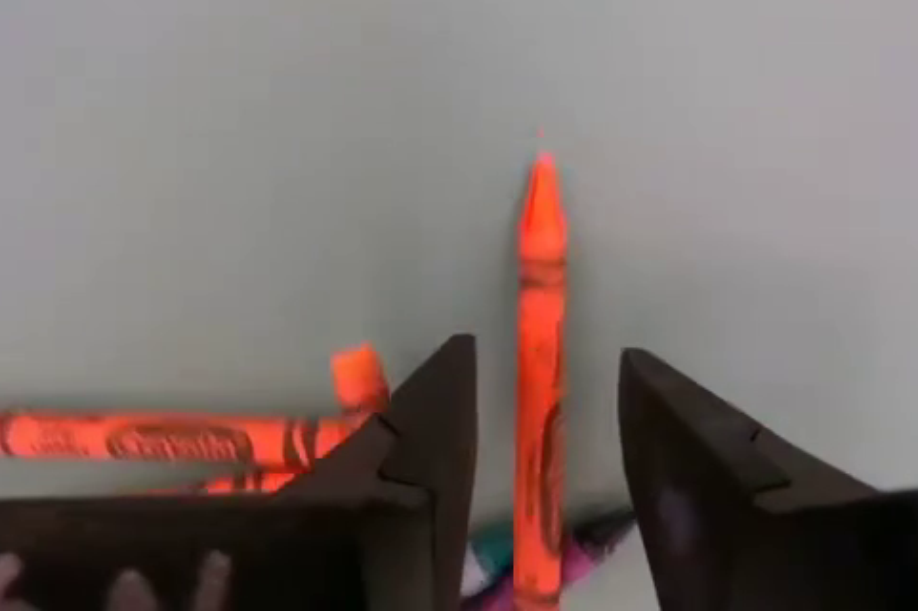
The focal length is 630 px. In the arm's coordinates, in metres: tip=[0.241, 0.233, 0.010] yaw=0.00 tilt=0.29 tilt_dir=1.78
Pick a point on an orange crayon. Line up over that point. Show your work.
Orange crayon: at (539, 337)
Going straight down, the gripper lands at: (547, 374)
Gap right in the image ≈ -0.001 m
Gap up in the image ≈ 0.007 m
Image right, in the arm's axes = (cos(yaw), sin(yaw)) = (cos(0.00), sin(0.00)) = (1.000, 0.000)
Image up, in the arm's axes = (-sin(yaw), cos(yaw)) = (0.000, 1.000)
Move = gap right × image right + gap up × image up = -0.001 × (1.000, 0.000) + 0.007 × (0.000, 1.000) = (-0.001, 0.007) m
New position = tip + move = (0.241, 0.233) + (-0.001, 0.007) = (0.240, 0.240) m
Distance to move = √((-0.001)² + 0.007²) = 0.007 m
Lined up before the move (within 0.02 m)? 0.007 < 0.02, so yes
